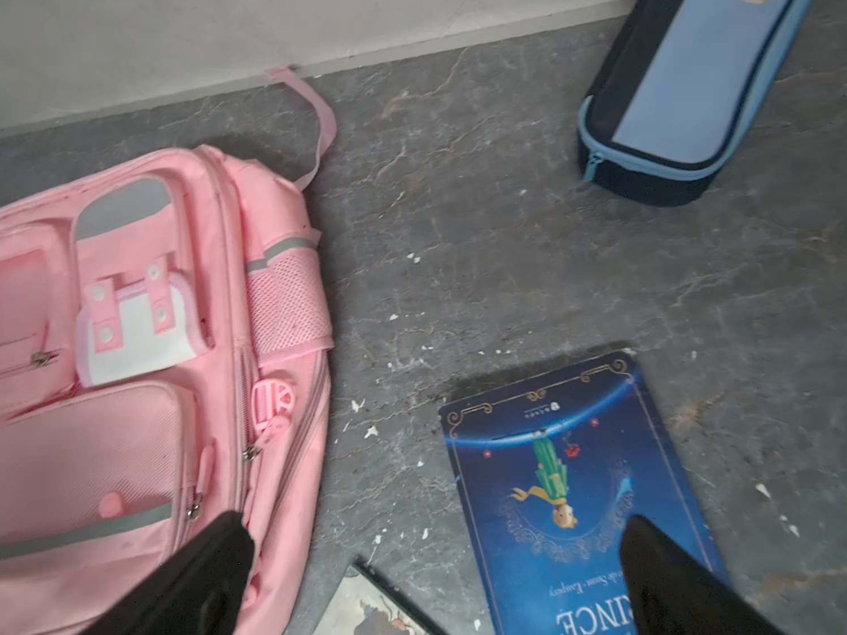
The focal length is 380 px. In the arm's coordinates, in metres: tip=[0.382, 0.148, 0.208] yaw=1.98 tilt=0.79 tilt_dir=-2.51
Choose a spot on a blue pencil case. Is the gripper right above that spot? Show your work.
Blue pencil case: pixel (689, 80)
Going straight down, the gripper lands at: (489, 471)
Gap right in the image ≈ 0.161 m
Gap up in the image ≈ 0.253 m
Image right, in the arm's axes = (cos(yaw), sin(yaw)) = (cos(1.98), sin(1.98)) = (-0.398, 0.917)
Image up, in the arm's axes = (-sin(yaw), cos(yaw)) = (-0.917, -0.398)
Move = gap right × image right + gap up × image up = 0.161 × (-0.398, 0.917) + 0.253 × (-0.917, -0.398) = (-0.296, 0.047) m
New position = tip + move = (0.382, 0.148) + (-0.296, 0.047) = (0.086, 0.195) m
Distance to move = √((-0.296)² + 0.047²) = 0.300 m
Lined up (within 0.02 m)? 0.300 ≥ 0.02, so no
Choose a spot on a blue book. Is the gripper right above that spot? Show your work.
Blue book: pixel (561, 473)
Going straight down, the gripper lands at: (489, 471)
Gap right in the image ≈ 0.048 m
Gap up in the image ≈ -0.001 m
Image right, in the arm's axes = (cos(yaw), sin(yaw)) = (cos(1.98), sin(1.98)) = (-0.398, 0.917)
Image up, in the arm's axes = (-sin(yaw), cos(yaw)) = (-0.917, -0.398)
Move = gap right × image right + gap up × image up = 0.048 × (-0.398, 0.917) + (-0.001) × (-0.917, -0.398) = (-0.018, 0.044) m
New position = tip + move = (0.382, 0.148) + (-0.018, 0.044) = (0.364, 0.192) m
Distance to move = √((-0.018)² + 0.044²) = 0.048 m
Lined up (within 0.02 m)? 0.048 ≥ 0.02, so no
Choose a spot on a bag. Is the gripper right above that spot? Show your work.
Bag: pixel (92, 444)
Going straight down, the gripper lands at: (489, 471)
Gap right in the image ≈ -0.282 m
Gap up in the image ≈ 0.018 m
Image right, in the arm's axes = (cos(yaw), sin(yaw)) = (cos(1.98), sin(1.98)) = (-0.398, 0.917)
Image up, in the arm's axes = (-sin(yaw), cos(yaw)) = (-0.917, -0.398)
Move = gap right × image right + gap up × image up = -0.282 × (-0.398, 0.917) + 0.018 × (-0.917, -0.398) = (0.096, -0.266) m
New position = tip + move = (0.382, 0.148) + (0.096, -0.266) = (0.478, -0.118) m
Distance to move = √(0.096² + (-0.266)²) = 0.283 m
Lined up (within 0.02 m)? 0.283 ≥ 0.02, so no
